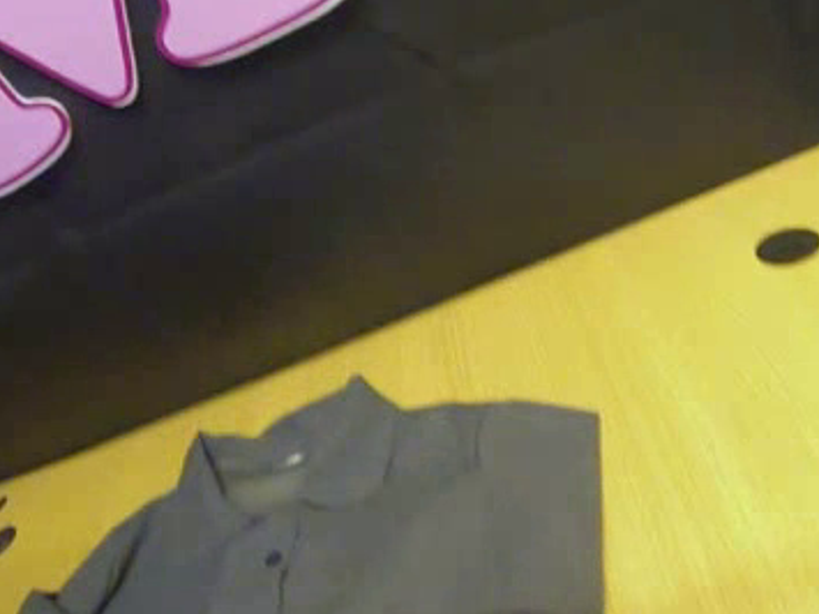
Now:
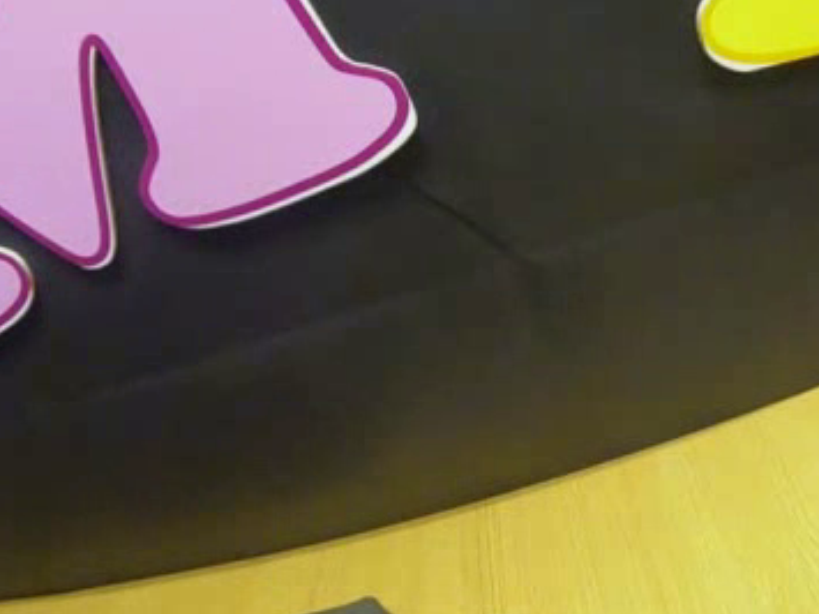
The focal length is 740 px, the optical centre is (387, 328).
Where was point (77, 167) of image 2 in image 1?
[107, 29]
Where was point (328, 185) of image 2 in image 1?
[299, 24]
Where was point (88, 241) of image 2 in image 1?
[116, 84]
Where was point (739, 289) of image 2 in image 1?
[629, 100]
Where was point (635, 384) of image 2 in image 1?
[557, 184]
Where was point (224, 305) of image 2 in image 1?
[224, 131]
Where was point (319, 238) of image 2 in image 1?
[294, 71]
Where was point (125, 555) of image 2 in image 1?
[145, 388]
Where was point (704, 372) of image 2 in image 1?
[614, 174]
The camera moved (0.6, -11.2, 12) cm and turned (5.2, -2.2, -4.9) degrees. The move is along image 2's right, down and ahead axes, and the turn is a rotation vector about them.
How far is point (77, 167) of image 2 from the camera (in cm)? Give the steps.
In image 1: (107, 29)
Lens distortion: too large to triangulate
Depth ≈ 36.1 cm
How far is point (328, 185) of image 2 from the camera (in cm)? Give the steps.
In image 1: (299, 24)
Lens distortion: too large to triangulate
Depth ≈ 37.6 cm
